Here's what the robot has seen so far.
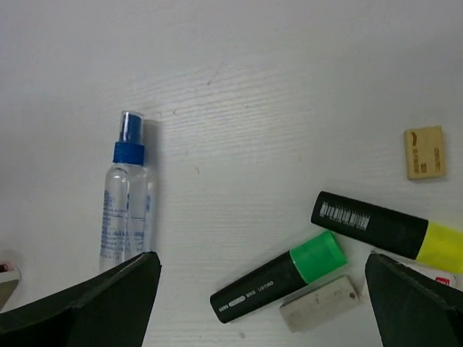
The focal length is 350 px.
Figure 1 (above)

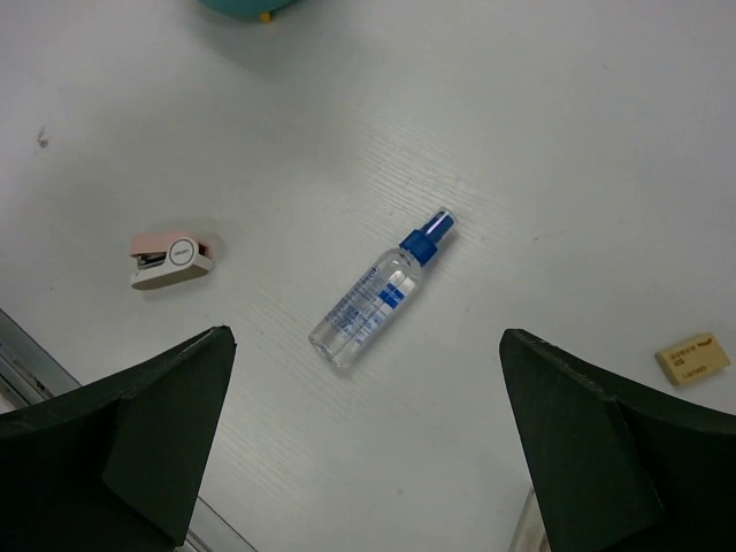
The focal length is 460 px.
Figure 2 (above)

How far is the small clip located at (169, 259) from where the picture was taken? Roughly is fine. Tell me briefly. I'd say 0.34 metres.
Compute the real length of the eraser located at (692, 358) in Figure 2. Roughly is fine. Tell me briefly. Estimated 0.04 metres.
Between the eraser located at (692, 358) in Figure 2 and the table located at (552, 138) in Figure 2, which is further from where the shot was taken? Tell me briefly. I think the table.
